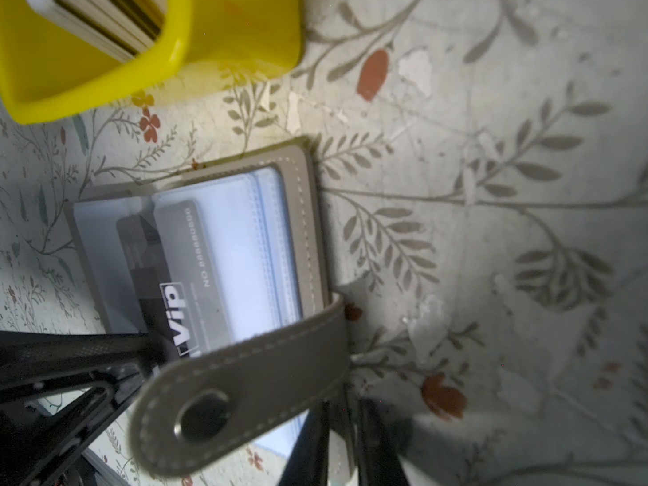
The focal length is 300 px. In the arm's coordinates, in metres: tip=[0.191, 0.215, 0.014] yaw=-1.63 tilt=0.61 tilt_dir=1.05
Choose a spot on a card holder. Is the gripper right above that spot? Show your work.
Card holder: at (265, 377)
Where the gripper would land: (344, 411)
Gap right in the picture: about 0.000 m
Gap up in the picture: about 0.031 m
Picture right, in the arm's axes = (cos(yaw), sin(yaw)) = (cos(-1.63), sin(-1.63)) = (-0.059, -0.998)
Picture up, in the arm's axes = (-sin(yaw), cos(yaw)) = (0.998, -0.059)
Move = gap right * picture right + gap up * picture up = 0.000 * (-0.059, -0.998) + 0.031 * (0.998, -0.059) = (0.031, -0.002) m
Goal = tip + move = (0.191, 0.215) + (0.031, -0.002) = (0.222, 0.213) m
Distance to move = sqrt(0.031^2 + (-0.002)^2) = 0.031 m
Lined up (within 0.02 m)? 0.031 >= 0.02, so no
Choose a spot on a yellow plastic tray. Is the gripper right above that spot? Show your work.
Yellow plastic tray: at (230, 39)
Where the gripper would land: (344, 411)
Gap right in the picture: about -0.007 m
Gap up in the picture: about 0.093 m
Picture right, in the arm's axes = (cos(yaw), sin(yaw)) = (cos(-1.63), sin(-1.63)) = (-0.059, -0.998)
Picture up, in the arm's axes = (-sin(yaw), cos(yaw)) = (0.998, -0.059)
Move = gap right * picture right + gap up * picture up = -0.007 * (-0.059, -0.998) + 0.093 * (0.998, -0.059) = (0.093, 0.001) m
Goal = tip + move = (0.191, 0.215) + (0.093, 0.001) = (0.284, 0.216) m
Distance to move = sqrt(0.093^2 + 0.001^2) = 0.093 m
Lined up (within 0.02 m)? 0.093 >= 0.02, so no
